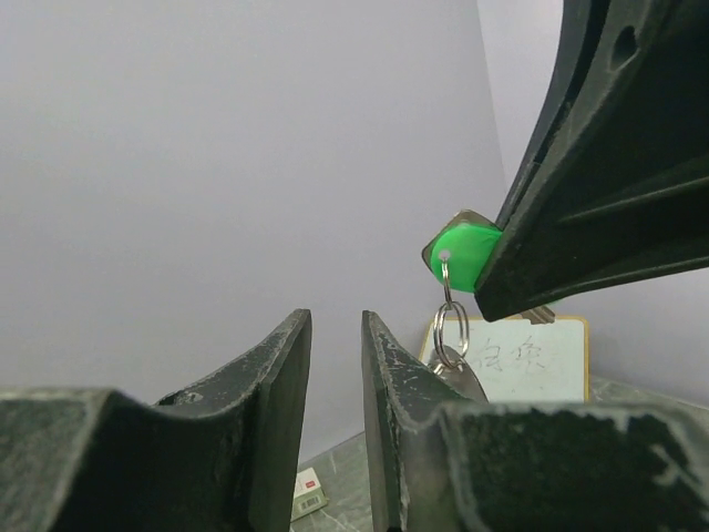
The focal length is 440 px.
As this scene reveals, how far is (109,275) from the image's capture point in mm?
620

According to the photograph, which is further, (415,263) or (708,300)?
(415,263)

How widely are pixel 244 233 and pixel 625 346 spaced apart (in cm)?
72.3

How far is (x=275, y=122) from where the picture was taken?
0.709 meters

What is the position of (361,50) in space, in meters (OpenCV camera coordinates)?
(0.015, -0.389, 0.767)

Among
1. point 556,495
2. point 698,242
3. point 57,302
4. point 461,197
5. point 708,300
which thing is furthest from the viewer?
point 461,197

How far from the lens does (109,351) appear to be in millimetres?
628

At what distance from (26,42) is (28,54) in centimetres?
1.4

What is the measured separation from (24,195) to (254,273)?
32.6cm

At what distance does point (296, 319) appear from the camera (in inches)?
5.32

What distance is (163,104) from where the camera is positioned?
62.8cm

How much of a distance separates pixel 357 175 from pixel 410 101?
7.28 inches

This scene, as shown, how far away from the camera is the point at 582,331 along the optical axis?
0.747 m

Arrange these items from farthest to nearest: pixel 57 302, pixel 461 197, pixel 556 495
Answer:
pixel 461 197 → pixel 57 302 → pixel 556 495

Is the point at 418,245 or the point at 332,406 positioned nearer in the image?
the point at 332,406

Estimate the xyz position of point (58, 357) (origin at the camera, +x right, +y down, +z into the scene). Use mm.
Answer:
(-412, 123, 598)

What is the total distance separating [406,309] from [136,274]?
0.488 meters

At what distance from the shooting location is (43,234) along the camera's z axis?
578mm

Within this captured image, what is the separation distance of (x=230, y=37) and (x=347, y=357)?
0.572 m

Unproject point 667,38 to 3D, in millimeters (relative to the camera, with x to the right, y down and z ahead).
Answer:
(69, -51, 95)

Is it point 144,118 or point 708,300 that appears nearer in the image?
point 144,118

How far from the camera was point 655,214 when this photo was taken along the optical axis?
0.391 feet

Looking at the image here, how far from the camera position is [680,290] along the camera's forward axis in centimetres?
69.6
